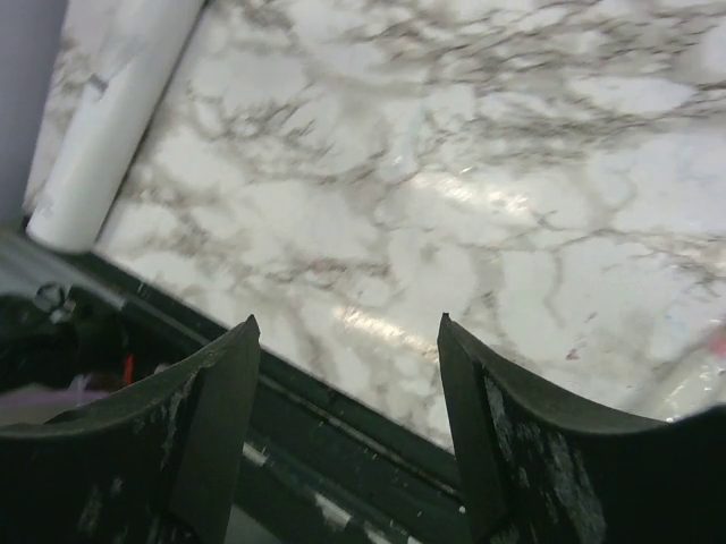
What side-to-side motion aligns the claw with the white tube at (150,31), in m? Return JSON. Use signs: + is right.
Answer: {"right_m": -0.200}
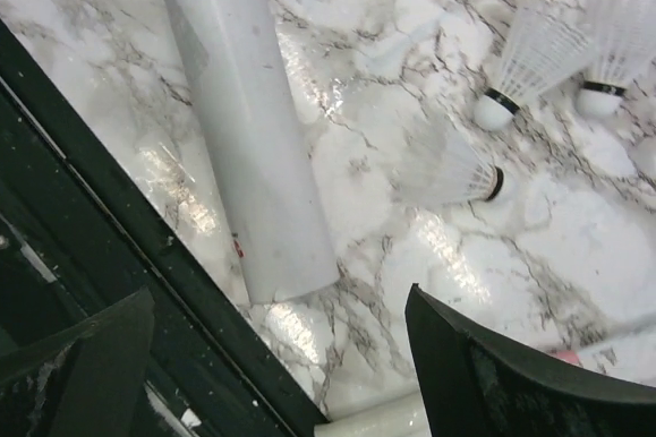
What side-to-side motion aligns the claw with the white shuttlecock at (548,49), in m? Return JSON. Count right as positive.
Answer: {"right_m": 0.170}
